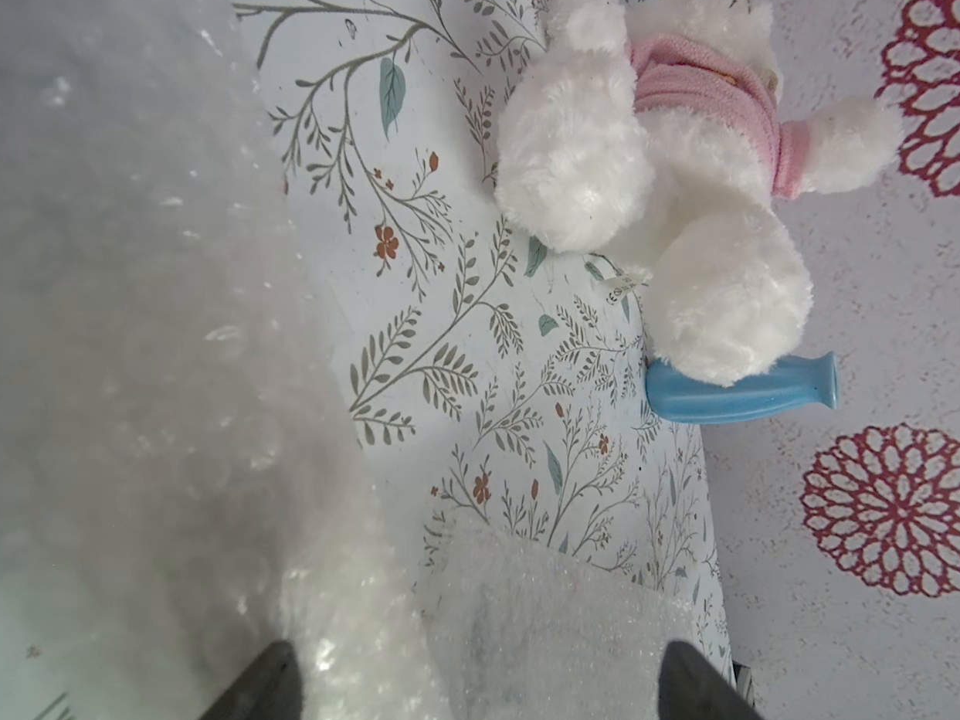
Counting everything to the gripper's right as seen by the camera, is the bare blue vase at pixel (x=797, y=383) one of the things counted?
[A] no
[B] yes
[B] yes
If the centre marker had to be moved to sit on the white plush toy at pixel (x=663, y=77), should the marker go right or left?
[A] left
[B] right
[B] right
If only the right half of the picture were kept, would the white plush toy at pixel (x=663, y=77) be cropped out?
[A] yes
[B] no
[B] no
